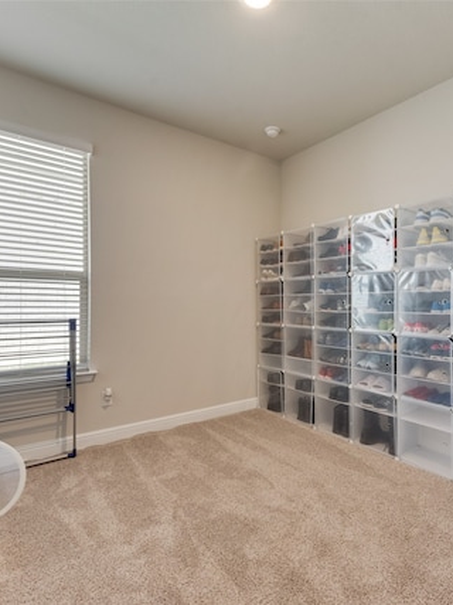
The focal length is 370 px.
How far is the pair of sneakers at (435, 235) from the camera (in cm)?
245.1
